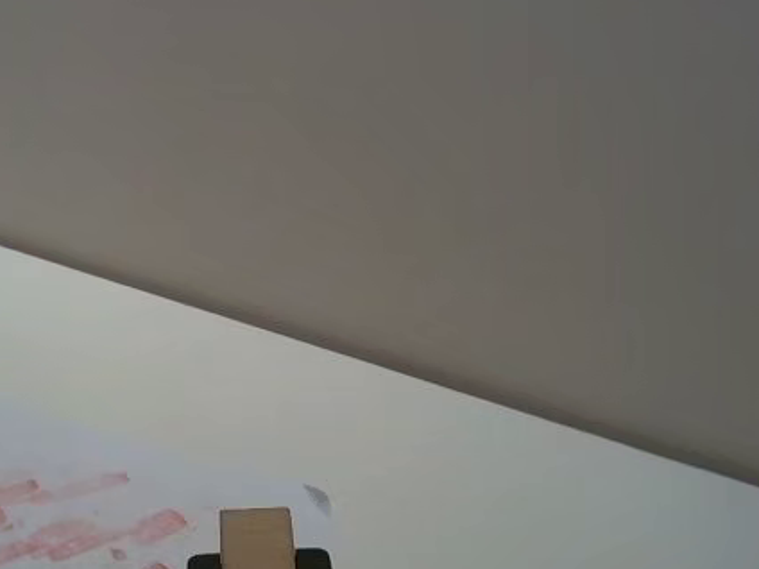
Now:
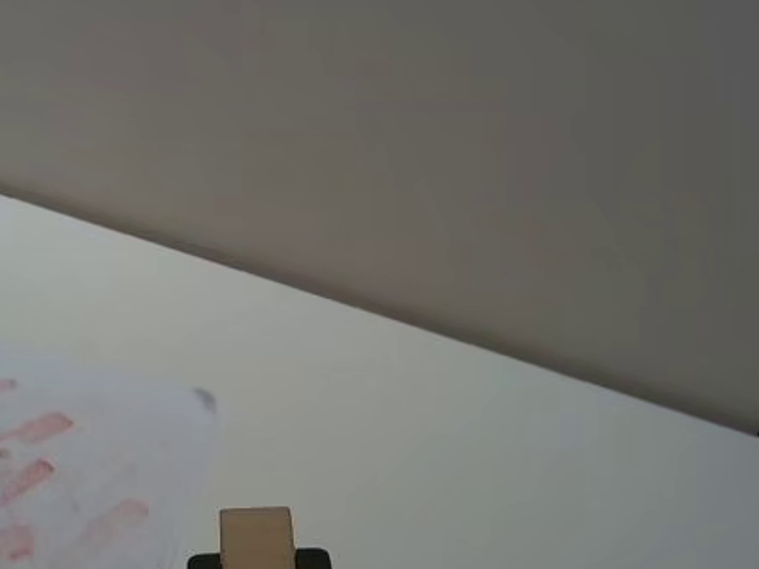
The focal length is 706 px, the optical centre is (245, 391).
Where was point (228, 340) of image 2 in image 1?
[336, 434]
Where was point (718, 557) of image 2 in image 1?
out of view
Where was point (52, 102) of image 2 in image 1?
[157, 184]
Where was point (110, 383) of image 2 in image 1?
[221, 479]
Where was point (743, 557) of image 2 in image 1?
out of view
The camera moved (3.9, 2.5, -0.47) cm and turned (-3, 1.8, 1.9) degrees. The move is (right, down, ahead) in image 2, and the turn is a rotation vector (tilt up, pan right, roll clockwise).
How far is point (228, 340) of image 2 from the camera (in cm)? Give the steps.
Same point in image 1: (336, 434)
Lens distortion: small
Corrected for the turn = (336, 434) rotated by (3, -1.8, -1.9) degrees = (314, 394)
Disparity in x = 314 − 228 = 86 px
Pixels from centre = 314 − 245 = 69 px
Depth = (focal length × move right − pixels from centre × move ahead) / disparity = (706 × 3.9 − 69 × (-0.47)) / 86 = (2753.4 − (-32.43)) / 86 = 2785.83 / 86 = 32.4 cm
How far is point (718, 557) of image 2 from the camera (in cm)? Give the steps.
Same point in image 1: out of view, so can't triangulate
Depth ≈ 27.9 cm
